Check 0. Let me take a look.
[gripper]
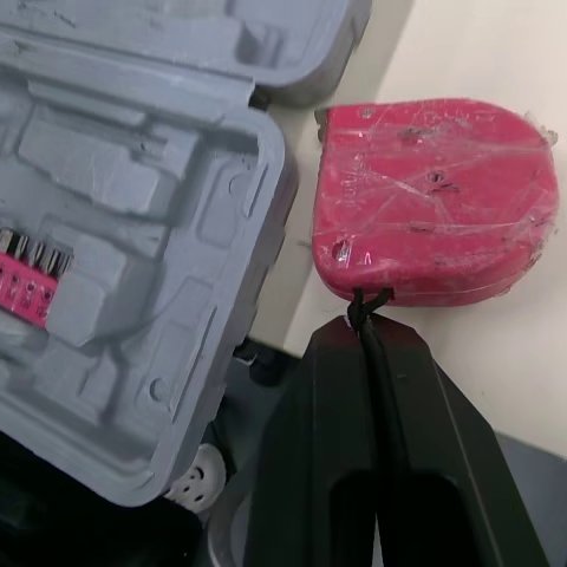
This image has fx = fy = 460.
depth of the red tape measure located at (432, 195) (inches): 4.1
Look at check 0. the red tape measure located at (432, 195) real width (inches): 2.1
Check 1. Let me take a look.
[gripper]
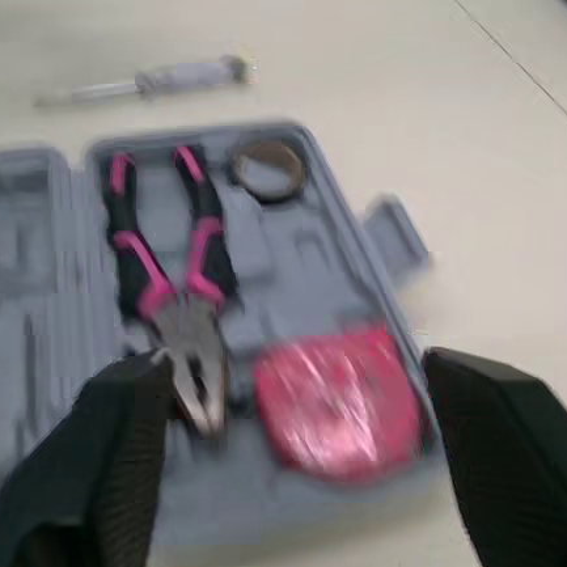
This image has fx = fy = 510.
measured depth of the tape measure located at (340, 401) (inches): 7.3
